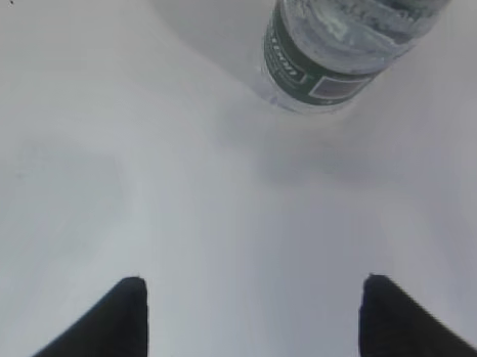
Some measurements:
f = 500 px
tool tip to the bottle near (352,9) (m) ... 0.101
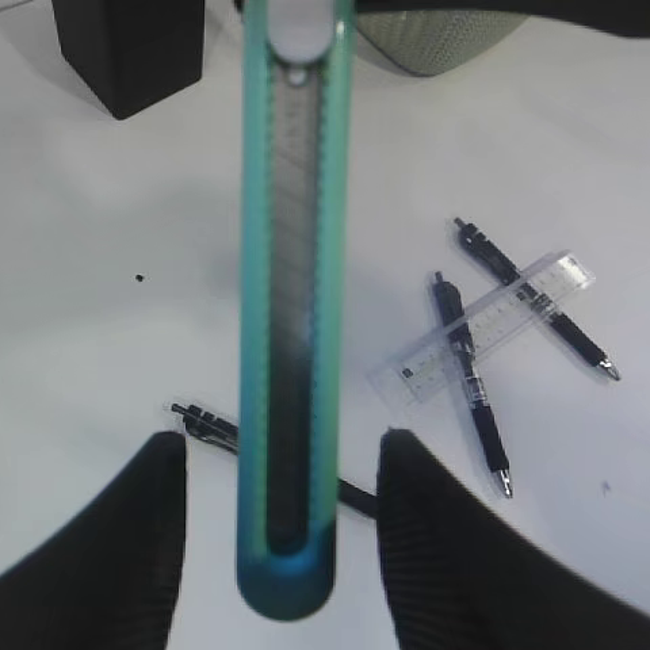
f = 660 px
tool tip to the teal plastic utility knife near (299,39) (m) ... 0.074
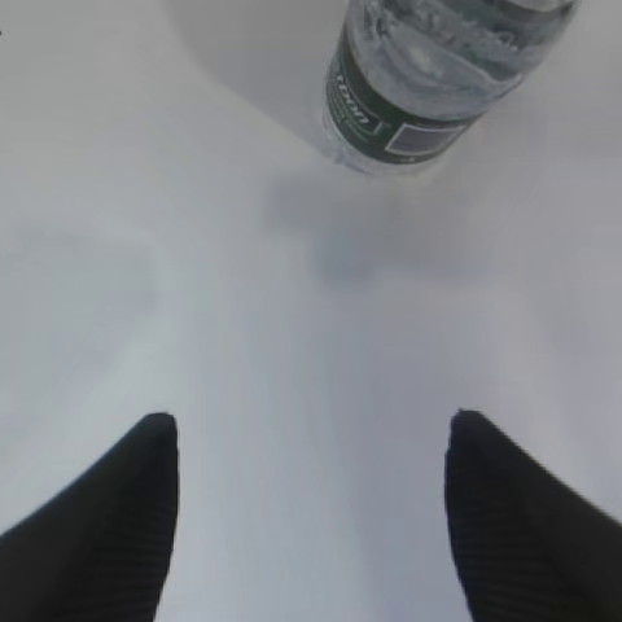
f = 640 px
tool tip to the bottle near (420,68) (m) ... 0.109
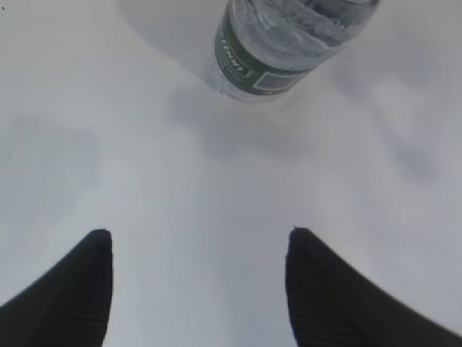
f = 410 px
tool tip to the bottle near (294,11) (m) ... 0.095
